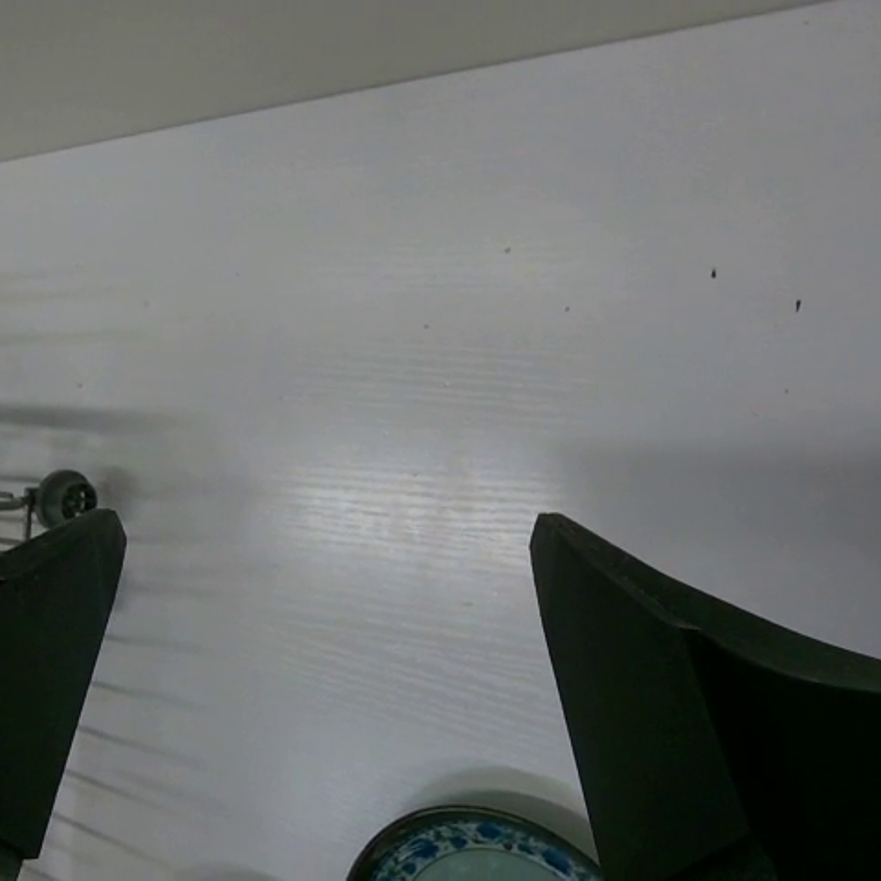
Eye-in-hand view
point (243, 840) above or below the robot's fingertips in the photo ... Below.
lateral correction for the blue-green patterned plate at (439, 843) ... Right.
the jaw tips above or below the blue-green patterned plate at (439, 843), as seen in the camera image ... Above.
